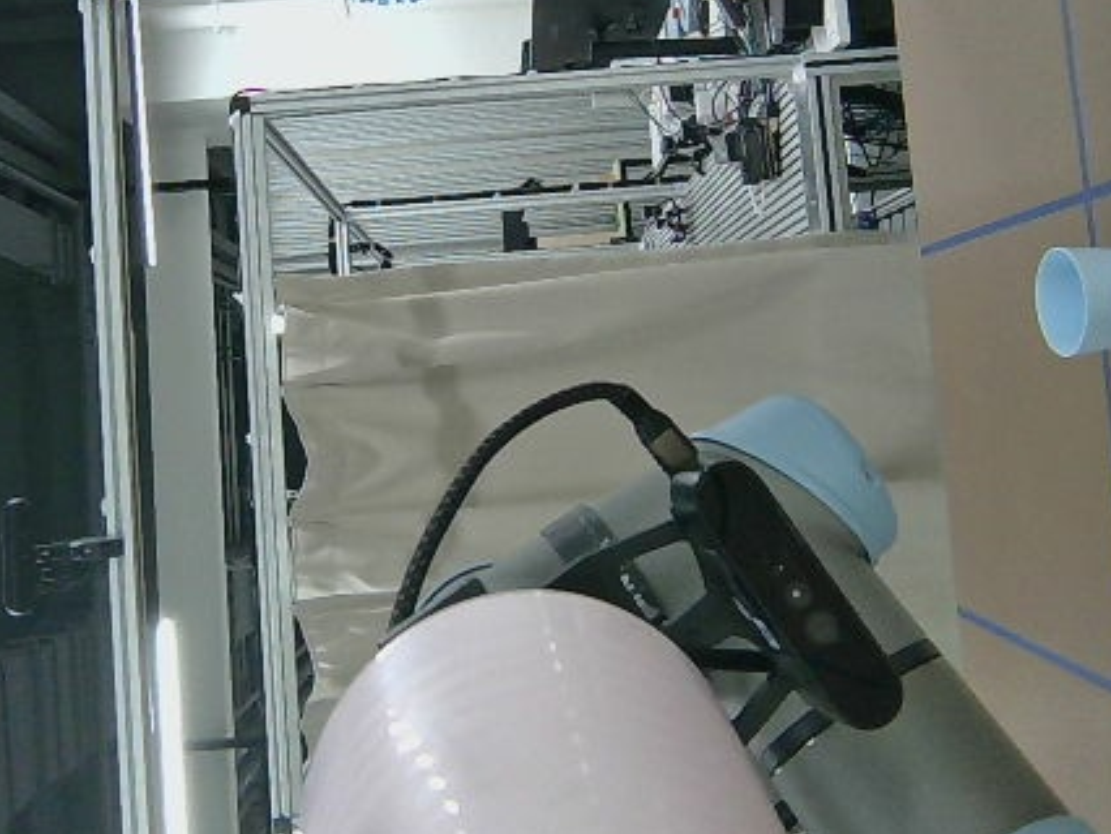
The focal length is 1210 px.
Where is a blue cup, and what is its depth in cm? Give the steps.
Location: (1081, 280)
Endpoints: (1082, 248), (1082, 353)
Size in pixels = 353 − 248 = 105 px
Actual size ≈ 6.9 cm
Distance from the camera = focal length × actual size ÷ size in pixels = 1210 × 6.9 ÷ 105 = 79.5 cm
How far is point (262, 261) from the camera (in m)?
1.968
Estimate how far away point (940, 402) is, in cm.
132.5
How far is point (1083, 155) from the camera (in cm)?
95.8
